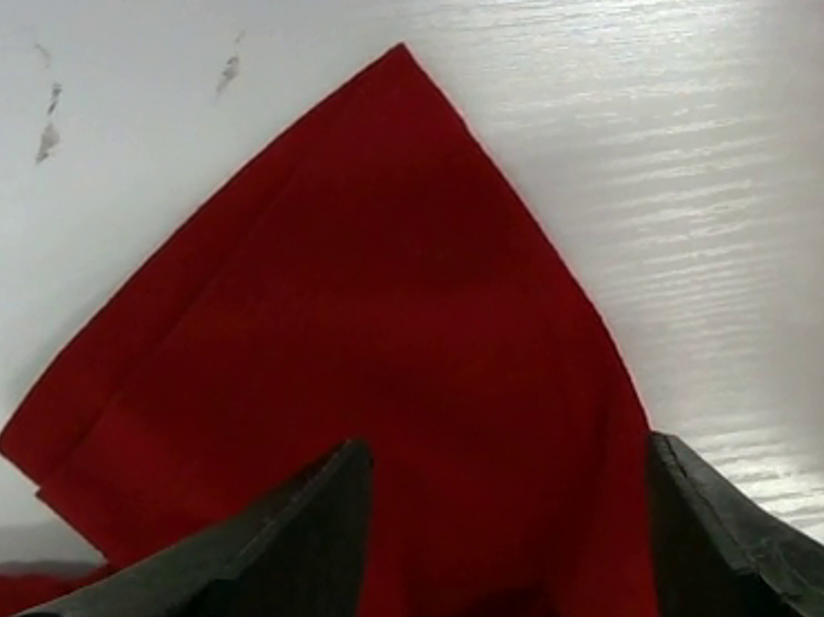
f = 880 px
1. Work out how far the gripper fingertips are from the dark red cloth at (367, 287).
approx. 2.8 inches
